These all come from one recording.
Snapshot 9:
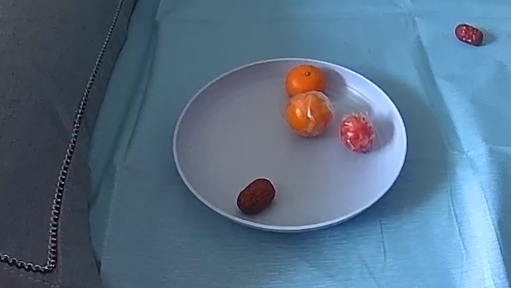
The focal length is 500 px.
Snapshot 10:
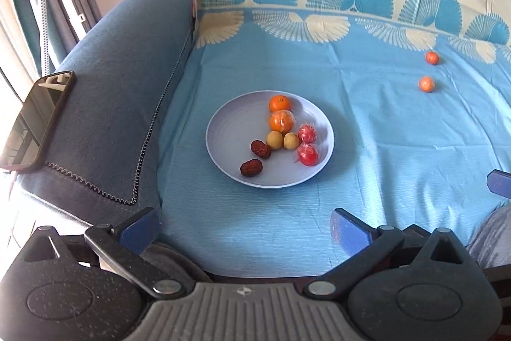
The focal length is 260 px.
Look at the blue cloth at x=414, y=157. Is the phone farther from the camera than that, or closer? closer
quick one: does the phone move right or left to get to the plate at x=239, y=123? right
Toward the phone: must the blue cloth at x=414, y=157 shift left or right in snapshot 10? left
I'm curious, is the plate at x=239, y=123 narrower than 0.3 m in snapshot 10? yes
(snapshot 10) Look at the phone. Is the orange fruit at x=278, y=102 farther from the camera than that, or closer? farther
